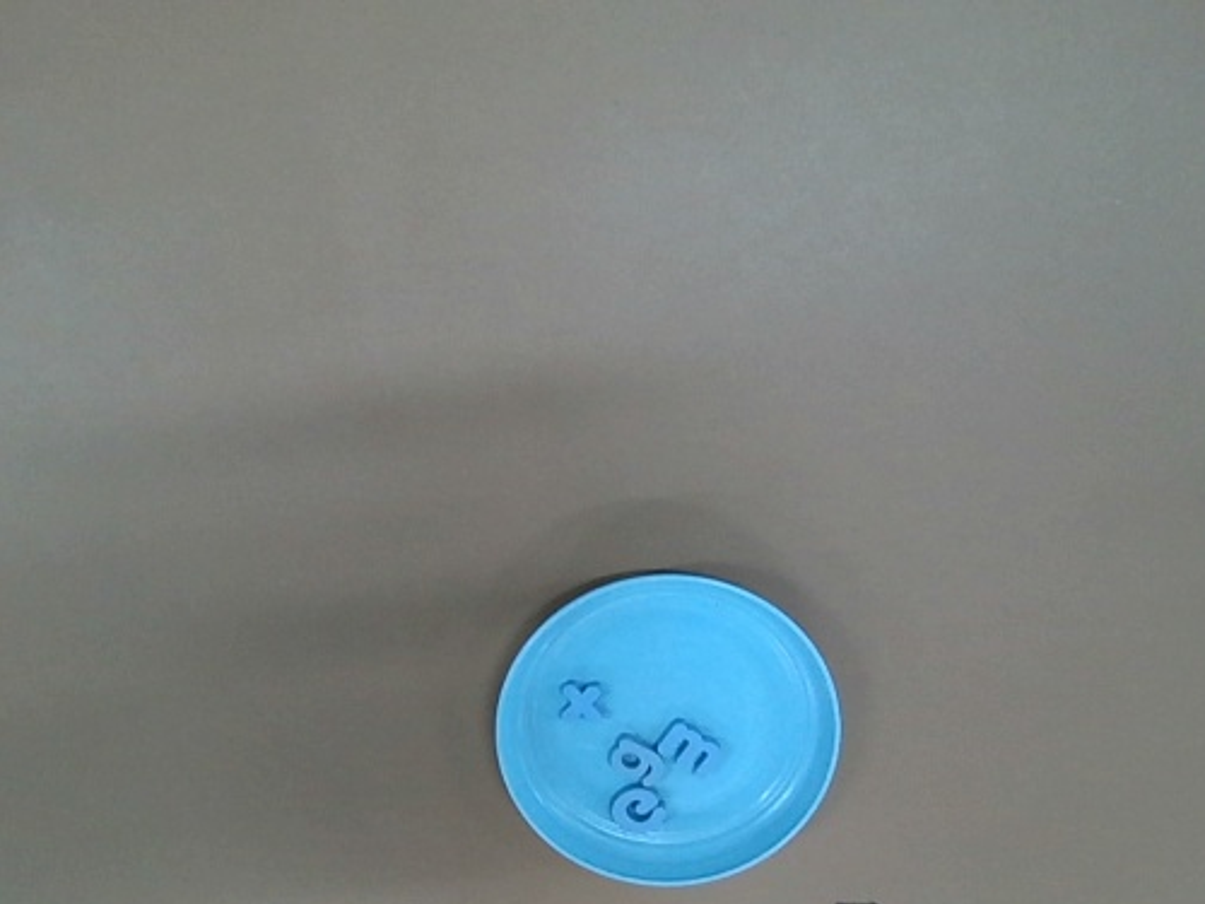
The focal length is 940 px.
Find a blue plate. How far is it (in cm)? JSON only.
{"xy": [666, 709], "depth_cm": 55.3}
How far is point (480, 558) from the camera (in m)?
0.529
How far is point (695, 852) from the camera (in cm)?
57.1
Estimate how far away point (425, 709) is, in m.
0.559
